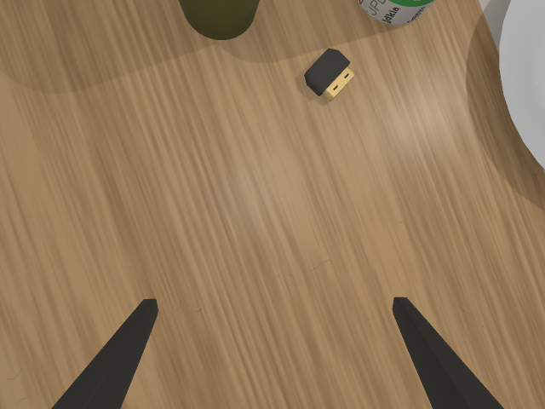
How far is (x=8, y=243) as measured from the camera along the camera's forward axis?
0.21 metres

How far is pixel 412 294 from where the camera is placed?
23.9 centimetres

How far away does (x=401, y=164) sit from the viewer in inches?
9.59

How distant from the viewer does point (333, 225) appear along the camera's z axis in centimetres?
23.4

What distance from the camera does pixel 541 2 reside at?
0.25 meters

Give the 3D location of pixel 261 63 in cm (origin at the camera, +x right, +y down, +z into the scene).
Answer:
(-0.8, -10.1, 23.4)

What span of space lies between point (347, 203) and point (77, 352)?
0.20m

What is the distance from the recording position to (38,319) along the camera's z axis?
0.676ft

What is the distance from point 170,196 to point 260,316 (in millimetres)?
102

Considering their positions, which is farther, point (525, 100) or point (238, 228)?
point (525, 100)

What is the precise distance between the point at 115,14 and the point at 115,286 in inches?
7.23

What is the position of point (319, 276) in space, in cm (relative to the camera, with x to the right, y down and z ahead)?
(3.3, 5.1, 23.1)

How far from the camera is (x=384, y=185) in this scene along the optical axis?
0.24 meters

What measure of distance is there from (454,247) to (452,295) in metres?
0.04

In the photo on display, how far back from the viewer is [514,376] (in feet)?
0.80

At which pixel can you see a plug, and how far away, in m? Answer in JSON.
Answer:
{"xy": [329, 74], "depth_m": 0.229}
